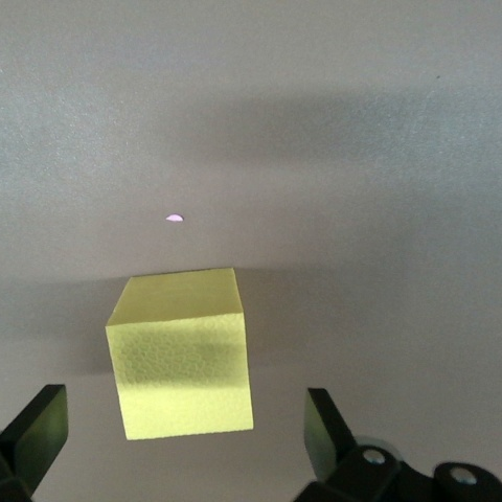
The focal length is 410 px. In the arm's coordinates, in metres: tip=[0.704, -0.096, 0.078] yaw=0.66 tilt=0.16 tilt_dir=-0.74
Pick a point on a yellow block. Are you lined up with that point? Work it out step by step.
Yellow block: at (175, 326)
Spot straight below the gripper: (188, 383)
Error right in the image ~ -0.004 m
Error up in the image ~ 0.029 m
Image right, in the arm's axes = (cos(yaw), sin(yaw)) = (cos(0.66), sin(0.66)) = (0.790, 0.613)
Image up, in the arm's axes = (-sin(yaw), cos(yaw)) = (-0.613, 0.790)
Move = error right * image right + error up * image up = -0.004 * (0.790, 0.613) + 0.029 * (-0.613, 0.790) = (-0.021, 0.020) m
Target = tip + move = (0.704, -0.096) + (-0.021, 0.020) = (0.683, -0.076) m
Length of the move = sqrt((-0.021)**2 + 0.020**2) = 0.029 m
Lined up (within 0.02 m)? 0.029 >= 0.02, so no
